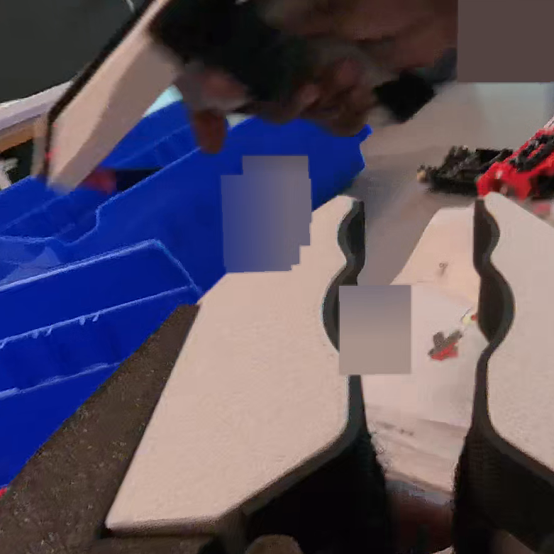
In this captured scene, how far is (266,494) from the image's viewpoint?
6.9cm

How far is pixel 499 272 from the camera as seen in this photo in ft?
0.31

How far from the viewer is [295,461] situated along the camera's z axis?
7.2cm

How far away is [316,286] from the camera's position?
0.326 ft

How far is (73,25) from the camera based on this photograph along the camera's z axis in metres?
0.61

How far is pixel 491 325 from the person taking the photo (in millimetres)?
101

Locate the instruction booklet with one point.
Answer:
[425,392]

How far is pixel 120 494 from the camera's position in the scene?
7.4 cm
